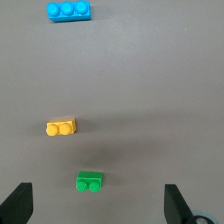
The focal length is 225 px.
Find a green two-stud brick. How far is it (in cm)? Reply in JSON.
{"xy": [89, 181], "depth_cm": 56.5}
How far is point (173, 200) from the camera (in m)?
0.125
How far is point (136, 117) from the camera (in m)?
0.578
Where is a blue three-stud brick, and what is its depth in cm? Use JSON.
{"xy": [68, 9], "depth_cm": 49.6}
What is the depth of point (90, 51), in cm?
55.0
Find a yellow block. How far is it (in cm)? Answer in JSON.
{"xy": [61, 127], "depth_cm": 53.5}
